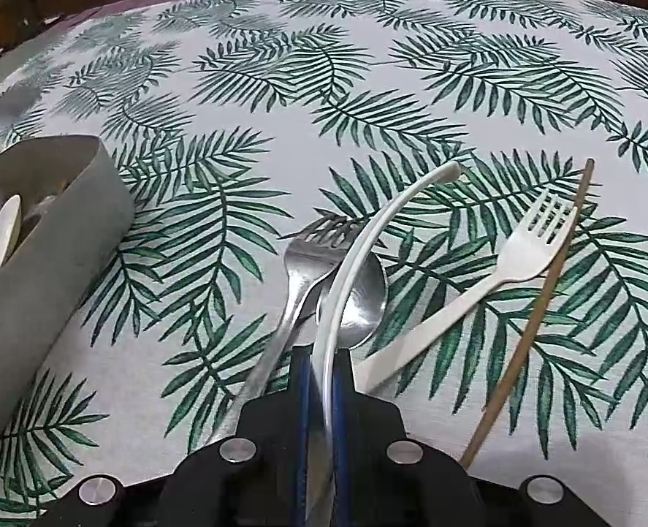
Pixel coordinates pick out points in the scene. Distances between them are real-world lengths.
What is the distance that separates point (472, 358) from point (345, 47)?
33.1 centimetres

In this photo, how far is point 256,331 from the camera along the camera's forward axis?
20.1 cm

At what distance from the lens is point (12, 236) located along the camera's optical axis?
26.1 cm

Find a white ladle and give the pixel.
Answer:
(365, 240)

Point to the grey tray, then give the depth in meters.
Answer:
(80,226), 0.220 meters

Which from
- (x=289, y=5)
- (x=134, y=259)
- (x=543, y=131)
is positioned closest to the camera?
(x=134, y=259)

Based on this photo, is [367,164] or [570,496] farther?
[367,164]

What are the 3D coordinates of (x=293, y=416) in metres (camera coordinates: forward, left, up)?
(0.093, 0.007, -0.033)

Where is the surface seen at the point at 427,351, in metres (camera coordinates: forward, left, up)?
(0.182, -0.043, -0.037)

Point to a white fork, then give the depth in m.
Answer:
(497,270), 0.197 m

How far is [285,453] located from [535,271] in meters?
0.159

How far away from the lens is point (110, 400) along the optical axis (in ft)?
0.609

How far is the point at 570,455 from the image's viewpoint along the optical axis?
5.54 inches

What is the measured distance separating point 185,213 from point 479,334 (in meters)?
0.181

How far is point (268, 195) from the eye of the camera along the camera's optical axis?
26.2 cm

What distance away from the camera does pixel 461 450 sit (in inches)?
5.96

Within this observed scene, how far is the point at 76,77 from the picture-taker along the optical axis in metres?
0.488

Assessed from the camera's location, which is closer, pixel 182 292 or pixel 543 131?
pixel 182 292

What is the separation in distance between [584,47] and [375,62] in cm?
21.4

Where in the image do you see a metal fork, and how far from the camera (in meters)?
(300, 286), 0.203 meters

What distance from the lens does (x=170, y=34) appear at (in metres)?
0.523
